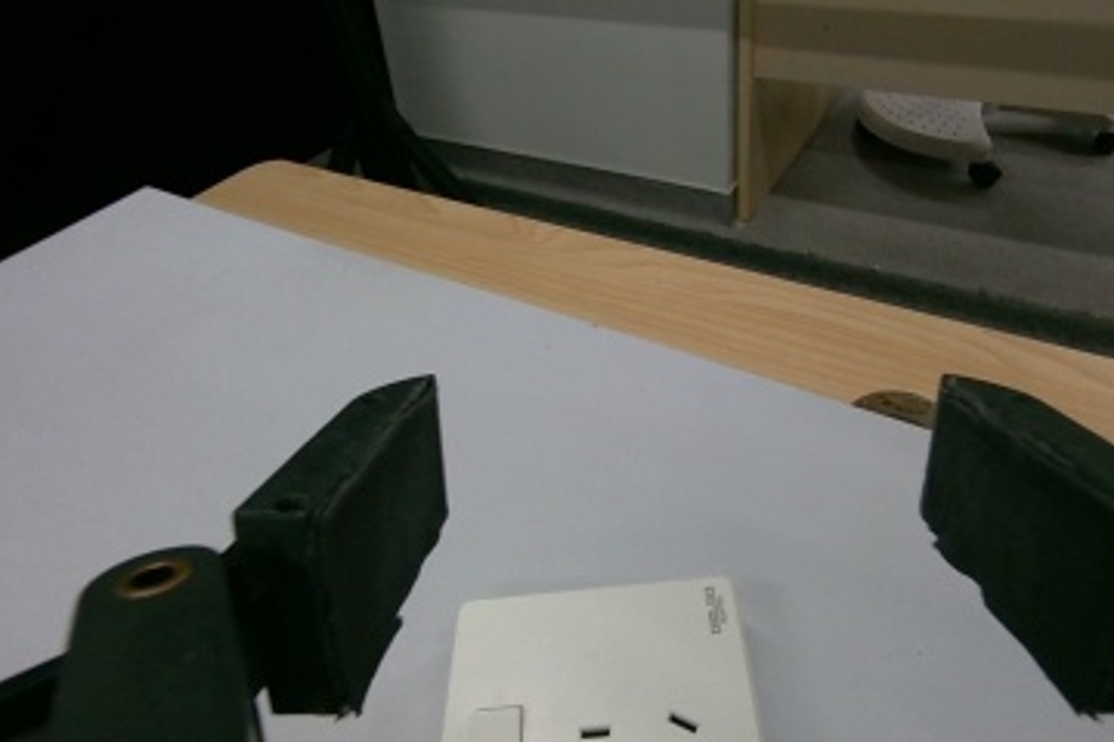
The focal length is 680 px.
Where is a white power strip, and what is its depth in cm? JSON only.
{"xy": [601, 666], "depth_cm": 18.8}
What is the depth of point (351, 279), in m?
0.387
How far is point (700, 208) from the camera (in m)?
1.549
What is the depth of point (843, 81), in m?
1.250
